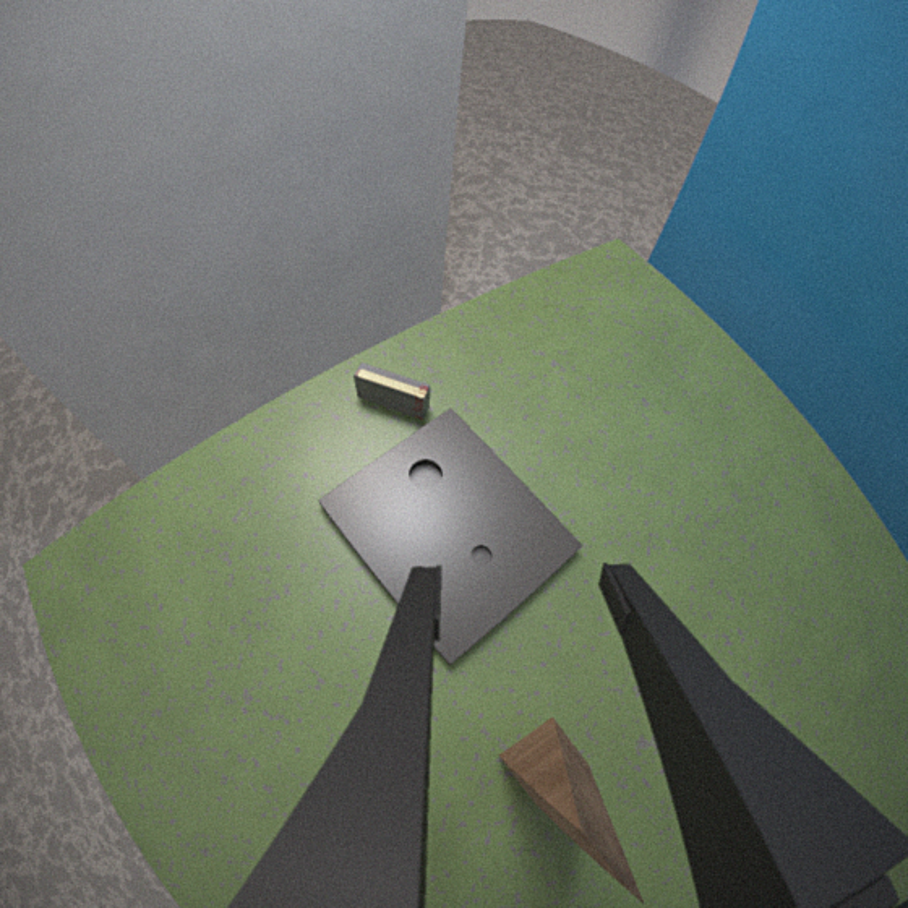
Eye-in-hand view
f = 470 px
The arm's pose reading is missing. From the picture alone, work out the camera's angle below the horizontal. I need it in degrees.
63

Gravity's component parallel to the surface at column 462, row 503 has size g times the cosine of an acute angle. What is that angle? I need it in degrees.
90

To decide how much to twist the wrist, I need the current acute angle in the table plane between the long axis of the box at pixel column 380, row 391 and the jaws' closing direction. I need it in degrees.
19

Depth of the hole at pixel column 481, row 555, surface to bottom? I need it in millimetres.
6

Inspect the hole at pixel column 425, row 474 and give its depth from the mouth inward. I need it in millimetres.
10

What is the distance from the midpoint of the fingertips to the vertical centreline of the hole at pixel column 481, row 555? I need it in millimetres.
55

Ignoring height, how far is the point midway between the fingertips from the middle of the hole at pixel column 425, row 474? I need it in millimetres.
113

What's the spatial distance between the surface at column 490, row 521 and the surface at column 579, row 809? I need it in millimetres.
201

